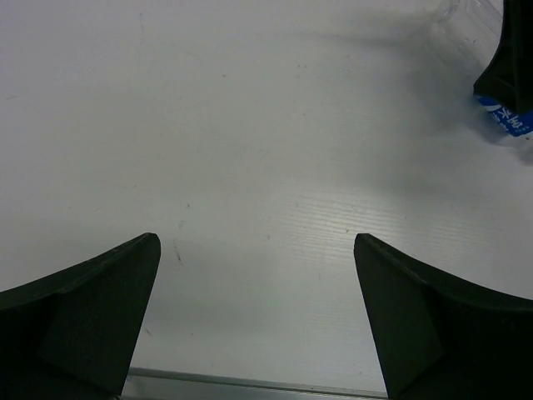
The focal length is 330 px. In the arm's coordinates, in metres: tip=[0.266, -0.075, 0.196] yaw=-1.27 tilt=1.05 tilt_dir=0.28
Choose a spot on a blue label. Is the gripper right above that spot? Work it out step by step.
Blue label: at (517, 125)
Where the gripper would land: (256, 250)
Offset right in the image ≈ 0.278 m
Offset up in the image ≈ 0.130 m
Image right, in the arm's axes = (cos(yaw), sin(yaw)) = (cos(-1.27), sin(-1.27)) = (0.296, -0.955)
Image up, in the arm's axes = (-sin(yaw), cos(yaw)) = (0.955, 0.296)
Move = offset right × image right + offset up × image up = 0.278 × (0.296, -0.955) + 0.130 × (0.955, 0.296) = (0.206, -0.227) m
Target = tip + move = (0.266, -0.075) + (0.206, -0.227) = (0.472, -0.302) m
Distance to move = √(0.206² + (-0.227)²) = 0.307 m
Lined up (within 0.02 m)? 0.307 ≥ 0.02, so no
